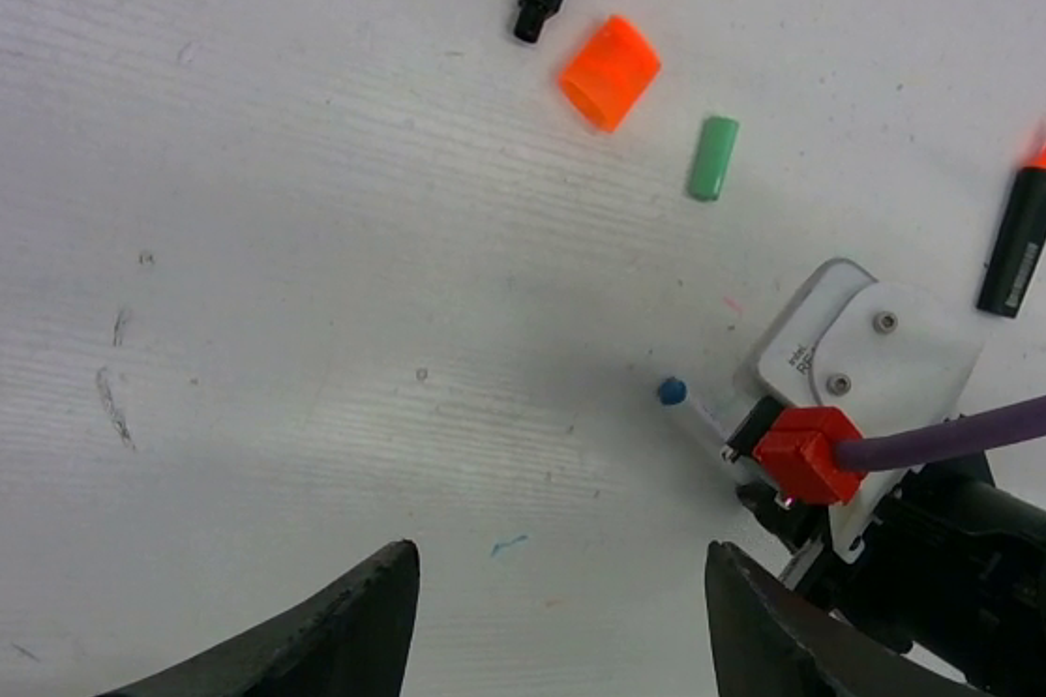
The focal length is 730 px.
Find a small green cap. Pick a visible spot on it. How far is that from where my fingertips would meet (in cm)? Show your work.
Where the fingertips would meet: pixel (571, 557), depth: about 14.8 cm
Small green cap: pixel (718, 135), depth: about 28.8 cm
Ahead = object depth - fingertip depth = 28.8 - 14.8 = 14.0 cm
Right of the fingertips: about 5.1 cm
Down from the fingertips: about -14.3 cm
Total distance = sqrt(ahead^2 + right^2 + down^2) = sqrt(14.0^2 + 5.1^2 + (-14.3)^2) = 20.7 cm
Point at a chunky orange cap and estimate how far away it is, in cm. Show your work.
Location: (613, 66)
Opposite edges: (580, 111), (642, 36)
Apparent span = sqrt((642 - 580)^2 + (111 - 36)^2) = 97 px
Real span: about 3.4 cm
Depth = focal length * real span / apparent span = 730 * 3.4 / 97 = 25.6 cm
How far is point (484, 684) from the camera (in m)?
0.32
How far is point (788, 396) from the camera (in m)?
0.18
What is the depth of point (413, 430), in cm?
27.4
